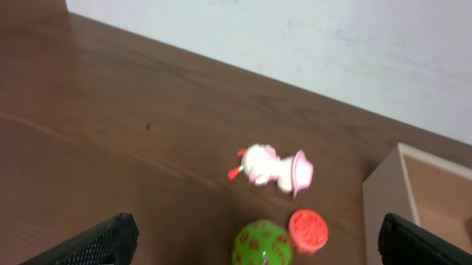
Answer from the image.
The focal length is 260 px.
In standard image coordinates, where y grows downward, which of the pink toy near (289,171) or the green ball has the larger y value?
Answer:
the green ball
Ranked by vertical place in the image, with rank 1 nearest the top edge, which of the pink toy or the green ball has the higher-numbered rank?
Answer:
the green ball
